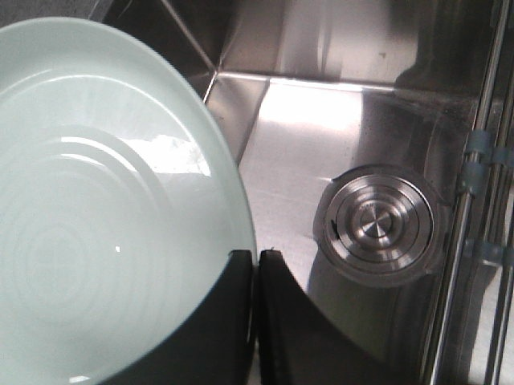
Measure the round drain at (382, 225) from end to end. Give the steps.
Actual size ≈ 13.4 cm
Edge pixels: (382, 167), (382, 285)
Size in the image = 285 - 167 = 118 px
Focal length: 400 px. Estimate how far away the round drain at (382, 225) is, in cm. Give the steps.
Distance from the camera = focal length * actual size / size in the image = 400 * 13.4 / 118 = 45.4 cm
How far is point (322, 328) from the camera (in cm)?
7.7
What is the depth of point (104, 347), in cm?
16.1
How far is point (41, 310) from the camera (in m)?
0.169
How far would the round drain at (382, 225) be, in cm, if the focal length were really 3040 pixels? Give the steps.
Distance from the camera = focal length * actual size / size in the image = 3040 * 13.4 / 118 = 345.2 cm
